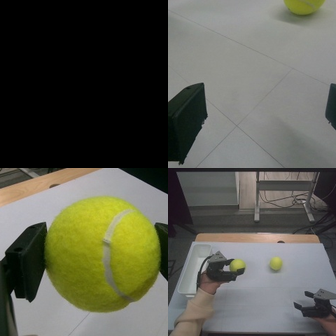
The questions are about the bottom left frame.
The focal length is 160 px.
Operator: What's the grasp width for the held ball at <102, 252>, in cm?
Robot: 6.6 centimetres.
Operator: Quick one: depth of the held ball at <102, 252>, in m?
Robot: 0.076 metres.
